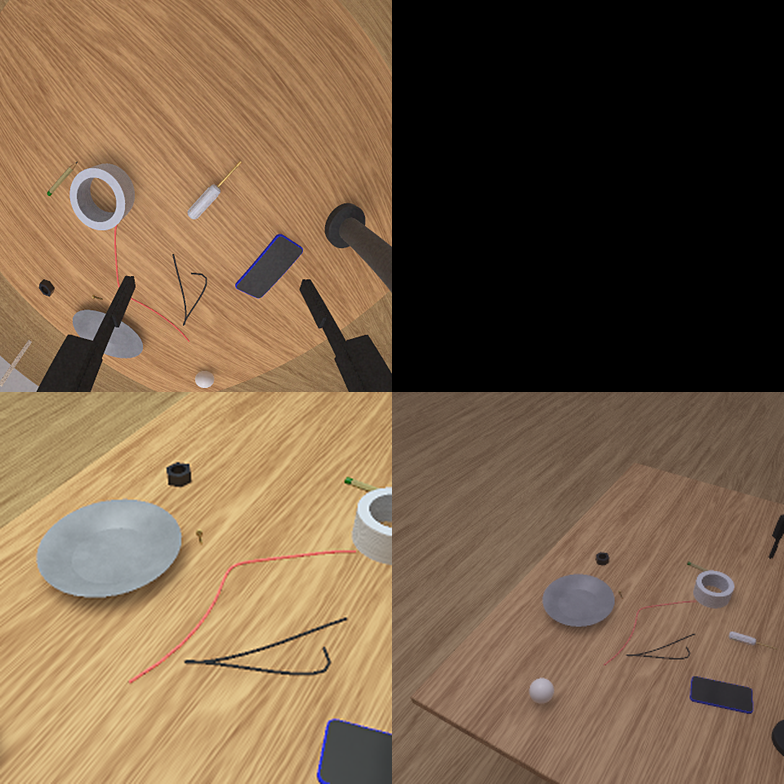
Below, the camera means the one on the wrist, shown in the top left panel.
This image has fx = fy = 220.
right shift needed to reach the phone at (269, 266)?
yes
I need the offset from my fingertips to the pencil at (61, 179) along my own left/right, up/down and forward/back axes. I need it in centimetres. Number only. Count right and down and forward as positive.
-28.5, -1.6, 24.5
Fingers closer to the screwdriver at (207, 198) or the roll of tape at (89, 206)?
screwdriver
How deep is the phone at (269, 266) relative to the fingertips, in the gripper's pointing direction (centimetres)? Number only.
24.0
